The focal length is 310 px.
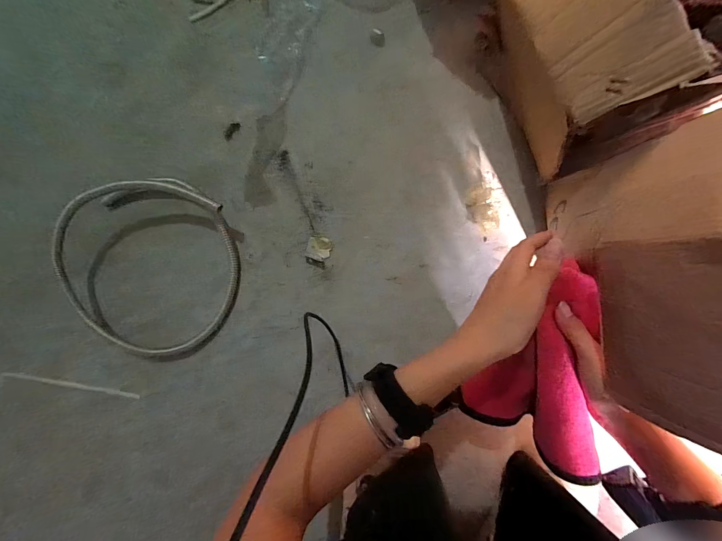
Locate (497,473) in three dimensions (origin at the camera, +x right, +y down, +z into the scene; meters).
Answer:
(0.207, 0.309, 0.472)

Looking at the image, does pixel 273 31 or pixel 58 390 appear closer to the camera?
pixel 273 31

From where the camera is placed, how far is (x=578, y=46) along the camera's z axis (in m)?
0.309

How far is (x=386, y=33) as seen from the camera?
50.4 centimetres

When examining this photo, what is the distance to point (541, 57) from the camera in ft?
1.122

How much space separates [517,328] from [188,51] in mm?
700

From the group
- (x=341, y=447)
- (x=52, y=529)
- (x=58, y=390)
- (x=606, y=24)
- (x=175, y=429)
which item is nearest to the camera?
(x=341, y=447)

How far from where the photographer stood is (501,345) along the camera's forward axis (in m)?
0.247

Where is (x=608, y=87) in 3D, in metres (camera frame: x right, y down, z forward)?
(0.235, -0.174, 0.295)

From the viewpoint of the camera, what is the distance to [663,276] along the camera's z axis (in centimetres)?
20.1

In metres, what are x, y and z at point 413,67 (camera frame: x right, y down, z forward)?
(0.085, -0.331, 0.506)

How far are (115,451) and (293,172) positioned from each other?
632 mm

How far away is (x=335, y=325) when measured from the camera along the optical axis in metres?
0.500

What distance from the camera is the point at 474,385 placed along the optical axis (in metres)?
0.349

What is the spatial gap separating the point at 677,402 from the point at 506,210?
32.9cm

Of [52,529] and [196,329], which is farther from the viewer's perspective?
[52,529]

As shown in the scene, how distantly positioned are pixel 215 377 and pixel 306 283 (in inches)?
8.65

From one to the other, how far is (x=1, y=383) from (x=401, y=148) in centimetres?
93.5

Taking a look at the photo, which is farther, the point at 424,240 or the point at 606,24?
the point at 424,240

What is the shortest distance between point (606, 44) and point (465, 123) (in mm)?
209

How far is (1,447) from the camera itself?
691 mm

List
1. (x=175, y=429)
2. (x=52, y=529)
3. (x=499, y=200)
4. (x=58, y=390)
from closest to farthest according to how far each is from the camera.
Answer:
(x=499, y=200) → (x=175, y=429) → (x=52, y=529) → (x=58, y=390)

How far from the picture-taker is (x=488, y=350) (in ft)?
0.814
